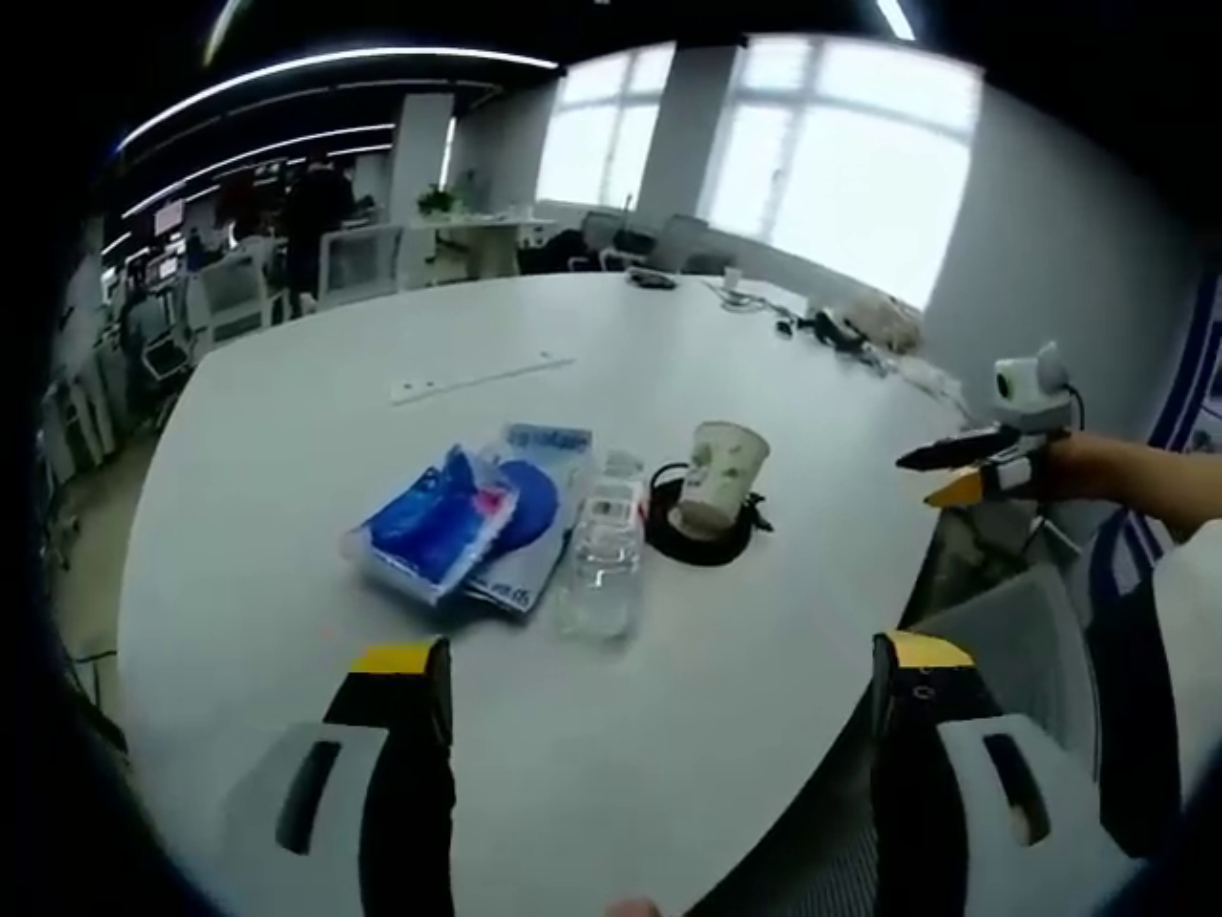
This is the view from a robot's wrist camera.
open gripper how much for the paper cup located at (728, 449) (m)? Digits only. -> 0.057
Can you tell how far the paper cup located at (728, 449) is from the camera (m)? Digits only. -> 0.351
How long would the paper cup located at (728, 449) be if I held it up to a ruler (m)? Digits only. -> 0.097
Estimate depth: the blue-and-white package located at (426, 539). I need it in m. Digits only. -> 0.245
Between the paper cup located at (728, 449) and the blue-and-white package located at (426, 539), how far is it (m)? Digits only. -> 0.255
